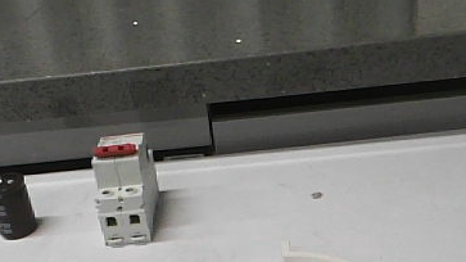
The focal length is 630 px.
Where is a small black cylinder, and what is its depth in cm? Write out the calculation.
Position in the image: (8, 195)
Opposite edges: (1, 174), (21, 236)
Span in pixels = sqrt((21 - 1)^2 + (236 - 174)^2) = 65 px
Actual span ≈ 5.2 cm
Depth = focal length * actual span / span in pixels = 630 * 5.2 / 65 = 50.4 cm
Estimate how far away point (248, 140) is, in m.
0.59
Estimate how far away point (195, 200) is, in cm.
52.9
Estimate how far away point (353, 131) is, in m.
0.58
